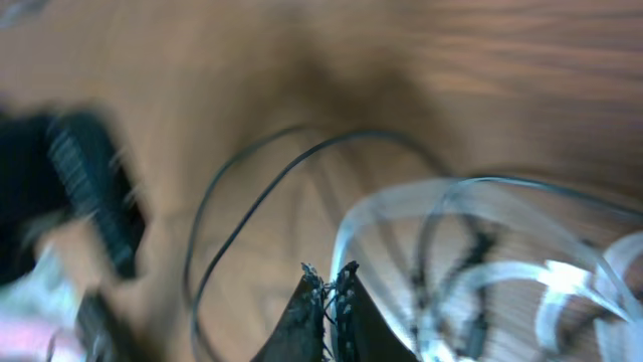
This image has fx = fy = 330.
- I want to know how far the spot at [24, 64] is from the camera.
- 66.3 centimetres
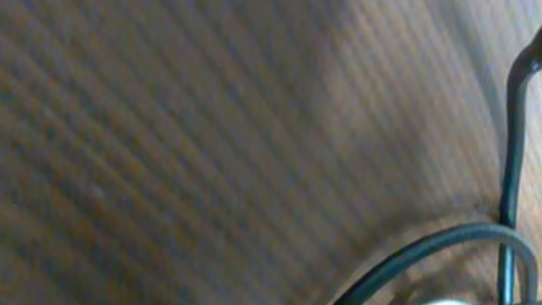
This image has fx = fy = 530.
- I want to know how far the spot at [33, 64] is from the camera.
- 7.2 centimetres
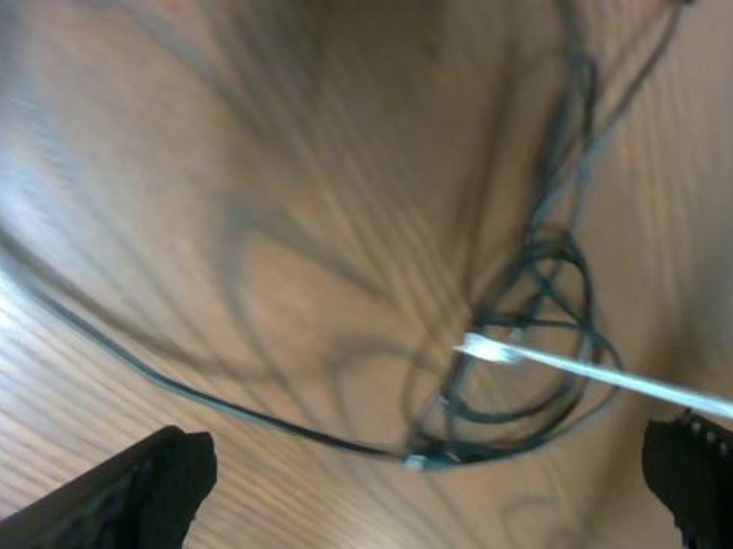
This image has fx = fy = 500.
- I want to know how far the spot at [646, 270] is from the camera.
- 37.3 centimetres
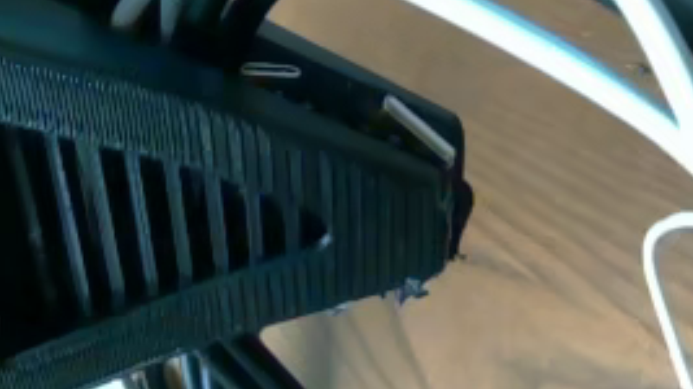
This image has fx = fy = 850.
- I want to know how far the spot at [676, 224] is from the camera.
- 27.1 centimetres
